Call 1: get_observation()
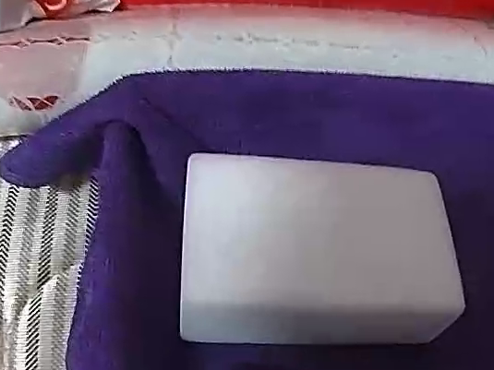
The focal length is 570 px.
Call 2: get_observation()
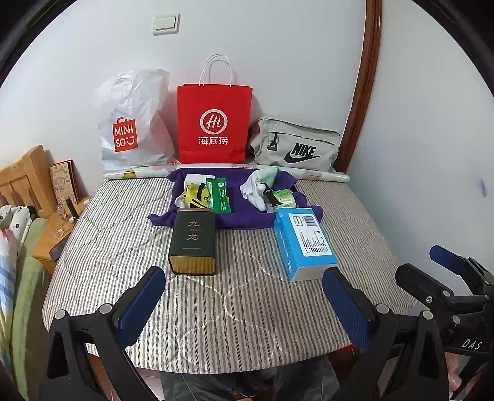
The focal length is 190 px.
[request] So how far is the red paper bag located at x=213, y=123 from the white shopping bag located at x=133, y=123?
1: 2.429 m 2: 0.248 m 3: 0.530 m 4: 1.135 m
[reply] 2
